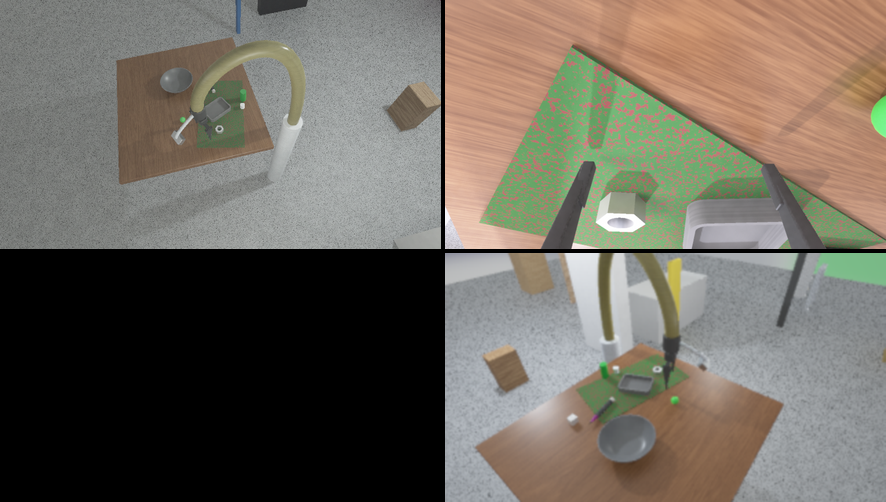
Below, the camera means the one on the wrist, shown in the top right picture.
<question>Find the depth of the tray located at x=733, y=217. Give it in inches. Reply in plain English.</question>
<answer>Looks like 6.6 in.</answer>
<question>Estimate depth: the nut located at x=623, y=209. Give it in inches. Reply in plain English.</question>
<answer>6.3 in.</answer>
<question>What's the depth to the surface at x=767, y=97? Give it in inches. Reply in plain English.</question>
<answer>4.4 in or so.</answer>
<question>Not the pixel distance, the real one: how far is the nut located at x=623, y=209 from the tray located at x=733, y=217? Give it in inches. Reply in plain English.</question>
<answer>Straight line: 3.3 in.</answer>
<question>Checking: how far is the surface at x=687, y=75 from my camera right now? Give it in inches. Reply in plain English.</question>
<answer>Estimated at 4.1 in.</answer>
